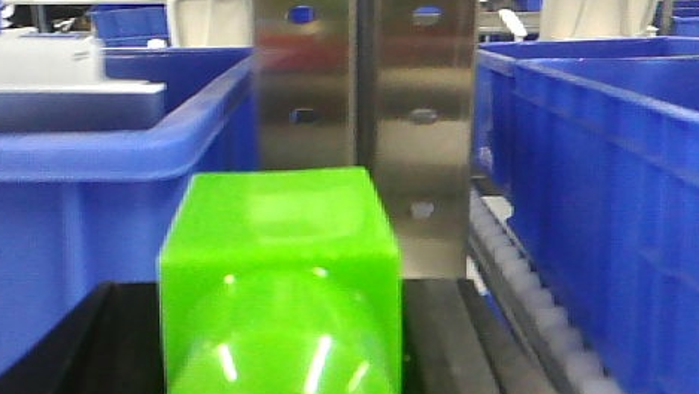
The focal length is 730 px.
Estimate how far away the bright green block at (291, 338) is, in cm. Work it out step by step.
True size: about 3.0 cm
Endpoints: (161, 338), (401, 338)
Apparent size = 401 - 161 = 240 px
Distance = focal length * true size / apparent size = 730 * 3.0 / 240 = 9.1 cm
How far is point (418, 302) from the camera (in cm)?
10.2
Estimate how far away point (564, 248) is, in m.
0.517
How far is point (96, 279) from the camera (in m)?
0.280
